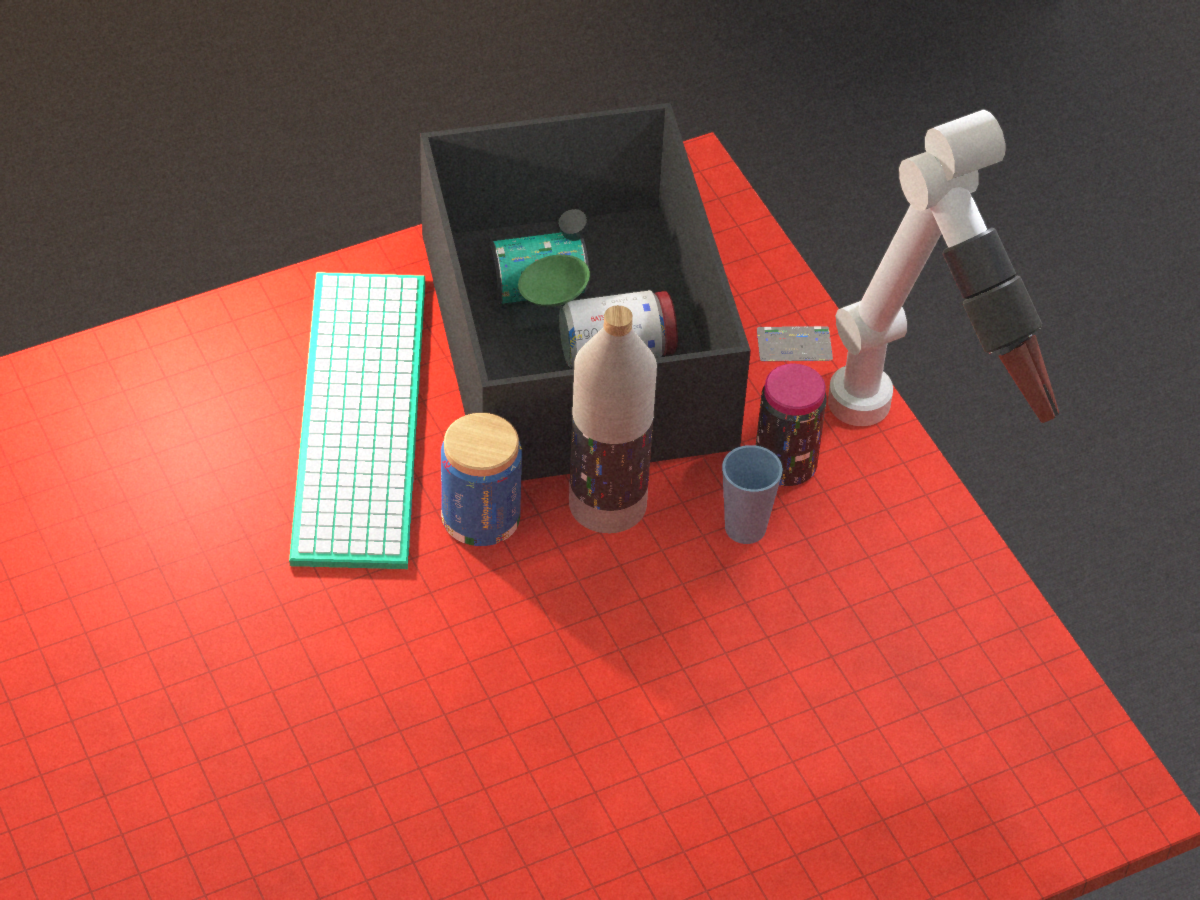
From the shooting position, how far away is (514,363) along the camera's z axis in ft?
11.360

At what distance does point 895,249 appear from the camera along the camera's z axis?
316.6 centimetres

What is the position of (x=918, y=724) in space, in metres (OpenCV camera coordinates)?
(0.339, 0.292, 3.157)

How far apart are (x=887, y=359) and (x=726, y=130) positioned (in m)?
0.536

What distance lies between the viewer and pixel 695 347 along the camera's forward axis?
11.444ft

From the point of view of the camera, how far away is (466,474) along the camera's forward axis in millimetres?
3200

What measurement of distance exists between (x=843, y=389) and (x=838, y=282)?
1.164 metres

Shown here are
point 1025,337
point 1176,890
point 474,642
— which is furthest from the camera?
point 1176,890

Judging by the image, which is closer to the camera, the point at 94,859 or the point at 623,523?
the point at 94,859

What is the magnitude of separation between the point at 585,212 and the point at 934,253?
1125mm

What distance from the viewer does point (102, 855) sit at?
9.905 ft

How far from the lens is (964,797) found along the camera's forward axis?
10.168ft

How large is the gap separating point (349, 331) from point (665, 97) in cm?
146.0

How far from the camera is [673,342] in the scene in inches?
135.01

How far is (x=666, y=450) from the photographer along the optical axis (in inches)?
132.54

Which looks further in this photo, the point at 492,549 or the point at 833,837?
the point at 492,549

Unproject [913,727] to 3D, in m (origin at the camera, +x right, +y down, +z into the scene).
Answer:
(0.333, 0.295, 3.154)
